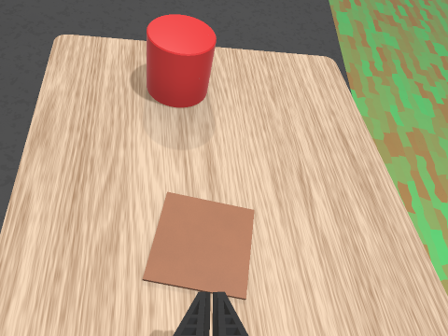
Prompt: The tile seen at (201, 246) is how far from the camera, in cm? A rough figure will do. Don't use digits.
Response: twenty-six centimetres

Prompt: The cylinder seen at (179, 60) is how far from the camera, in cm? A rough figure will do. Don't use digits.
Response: thirty centimetres

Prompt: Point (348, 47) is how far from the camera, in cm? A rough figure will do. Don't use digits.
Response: two hundred twenty-three centimetres

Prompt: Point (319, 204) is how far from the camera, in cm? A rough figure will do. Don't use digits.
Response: thirty centimetres

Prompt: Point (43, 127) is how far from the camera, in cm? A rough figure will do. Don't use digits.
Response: thirty centimetres

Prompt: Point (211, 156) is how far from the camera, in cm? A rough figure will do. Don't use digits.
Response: thirty-one centimetres

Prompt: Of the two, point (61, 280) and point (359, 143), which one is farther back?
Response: point (359, 143)

